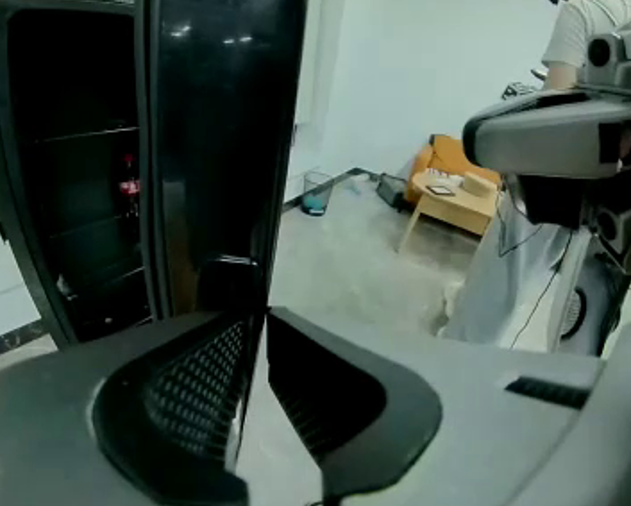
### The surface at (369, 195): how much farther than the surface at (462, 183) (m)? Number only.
0.69

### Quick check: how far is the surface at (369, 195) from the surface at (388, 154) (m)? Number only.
0.61

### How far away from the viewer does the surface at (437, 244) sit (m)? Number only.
1.98

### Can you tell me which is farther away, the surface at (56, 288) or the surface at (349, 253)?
surface at (349, 253)

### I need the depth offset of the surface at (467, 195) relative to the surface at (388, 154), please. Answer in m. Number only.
-1.09

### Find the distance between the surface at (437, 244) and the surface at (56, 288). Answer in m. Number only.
2.11

